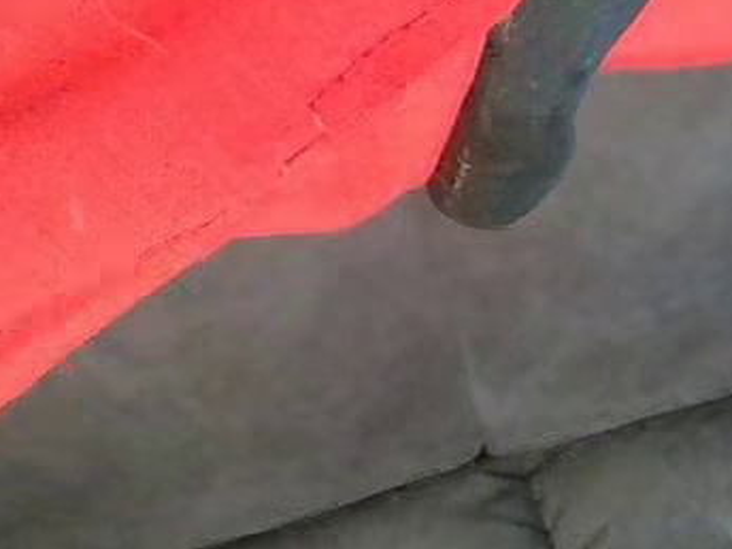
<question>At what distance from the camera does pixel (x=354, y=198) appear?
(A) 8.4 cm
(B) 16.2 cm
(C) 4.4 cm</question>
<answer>(A) 8.4 cm</answer>
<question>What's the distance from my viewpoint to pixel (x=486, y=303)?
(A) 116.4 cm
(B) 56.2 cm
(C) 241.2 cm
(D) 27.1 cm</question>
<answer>(B) 56.2 cm</answer>
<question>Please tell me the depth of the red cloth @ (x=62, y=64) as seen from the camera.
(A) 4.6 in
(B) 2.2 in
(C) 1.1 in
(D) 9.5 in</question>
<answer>(B) 2.2 in</answer>
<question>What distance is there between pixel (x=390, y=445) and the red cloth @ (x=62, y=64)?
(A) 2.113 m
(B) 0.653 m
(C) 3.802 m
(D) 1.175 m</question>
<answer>(B) 0.653 m</answer>
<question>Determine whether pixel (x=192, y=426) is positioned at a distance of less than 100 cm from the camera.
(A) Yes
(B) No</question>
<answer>(A) Yes</answer>
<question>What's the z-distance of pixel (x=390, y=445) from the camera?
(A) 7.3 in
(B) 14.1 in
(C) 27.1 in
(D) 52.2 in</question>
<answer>(C) 27.1 in</answer>
